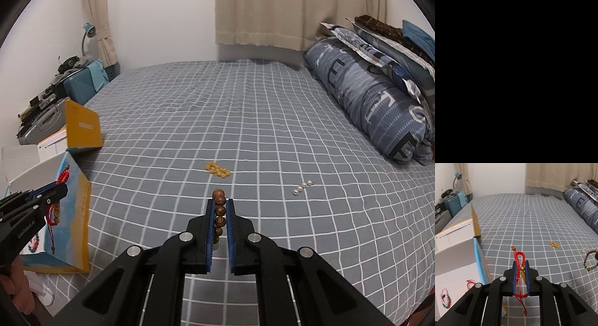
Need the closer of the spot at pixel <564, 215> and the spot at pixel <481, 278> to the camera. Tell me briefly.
Pretty sure it's the spot at pixel <481, 278>.
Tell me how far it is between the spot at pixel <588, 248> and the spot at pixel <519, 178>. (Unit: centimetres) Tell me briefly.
It's about 111 cm.
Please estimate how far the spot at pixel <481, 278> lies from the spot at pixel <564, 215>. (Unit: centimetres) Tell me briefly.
Looks like 81 cm.
